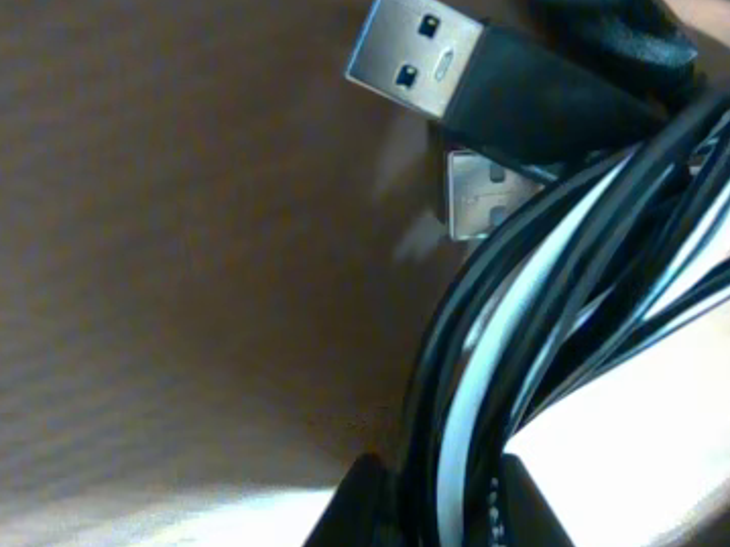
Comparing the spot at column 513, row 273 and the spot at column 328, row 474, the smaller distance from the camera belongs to the spot at column 513, row 273.
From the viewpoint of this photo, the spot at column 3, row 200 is 8.6 centimetres away.
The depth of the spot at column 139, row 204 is 8.8 centimetres.
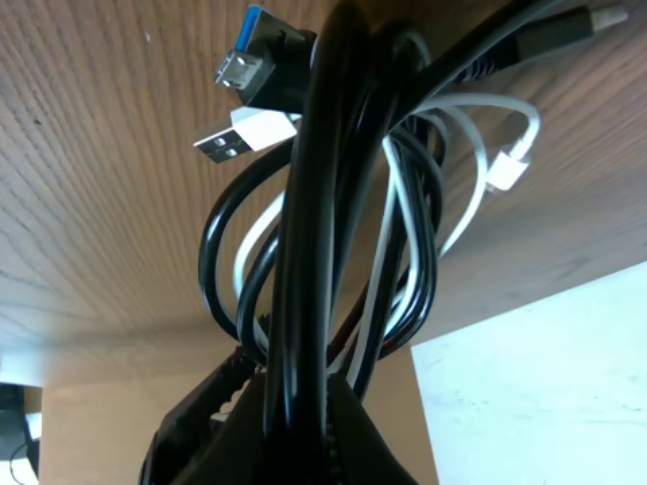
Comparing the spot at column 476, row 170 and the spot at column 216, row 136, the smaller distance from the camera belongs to the spot at column 216, row 136.
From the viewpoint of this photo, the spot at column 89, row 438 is 88.0 centimetres away.
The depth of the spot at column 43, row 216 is 17.9 centimetres.
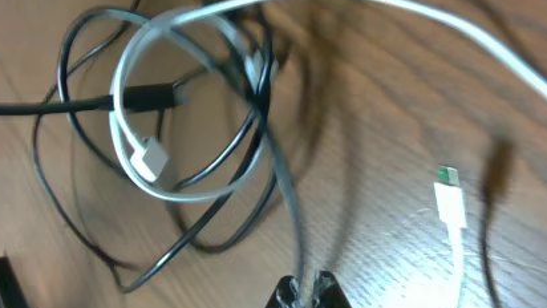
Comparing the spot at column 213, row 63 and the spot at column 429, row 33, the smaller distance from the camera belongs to the spot at column 429, row 33.
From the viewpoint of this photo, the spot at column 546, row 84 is 15.1 centimetres away.
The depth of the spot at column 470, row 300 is 16.7 centimetres.
